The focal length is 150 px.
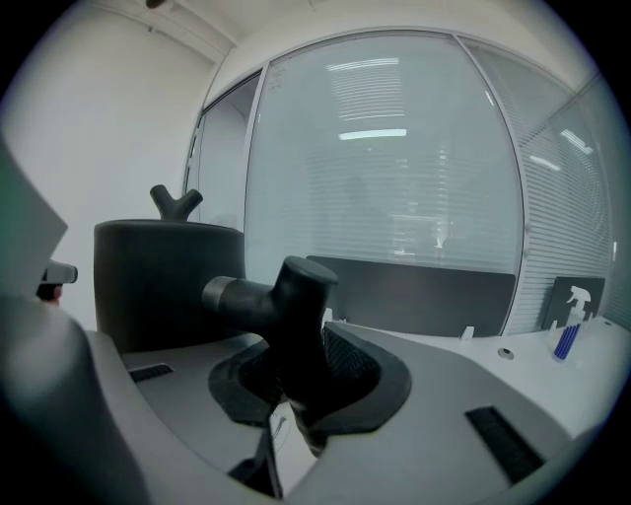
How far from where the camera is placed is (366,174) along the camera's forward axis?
0.48 meters

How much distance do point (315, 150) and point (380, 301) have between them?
0.64 meters

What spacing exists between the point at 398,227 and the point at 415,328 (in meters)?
0.36

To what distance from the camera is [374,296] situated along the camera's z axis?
18.95 inches

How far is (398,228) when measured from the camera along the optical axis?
45.8 cm

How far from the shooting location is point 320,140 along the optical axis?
53.5cm

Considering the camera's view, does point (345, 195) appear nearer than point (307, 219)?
Yes

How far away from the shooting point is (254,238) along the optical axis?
2.362 ft

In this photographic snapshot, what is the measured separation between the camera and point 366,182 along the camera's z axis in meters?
0.48

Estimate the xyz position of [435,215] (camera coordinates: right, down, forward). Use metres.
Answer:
(0.396, -0.112, 0.405)

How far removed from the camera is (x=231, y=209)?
1586mm

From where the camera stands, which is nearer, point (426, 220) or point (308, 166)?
point (426, 220)

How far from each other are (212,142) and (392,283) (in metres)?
1.97

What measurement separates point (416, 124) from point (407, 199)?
30.0 cm

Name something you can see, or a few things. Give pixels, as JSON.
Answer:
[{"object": "handle", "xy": [292, 321]}]

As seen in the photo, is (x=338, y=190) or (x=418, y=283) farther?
(x=338, y=190)

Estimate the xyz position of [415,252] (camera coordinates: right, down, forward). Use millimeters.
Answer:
(337, 8, 442)

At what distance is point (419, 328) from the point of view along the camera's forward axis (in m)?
0.42
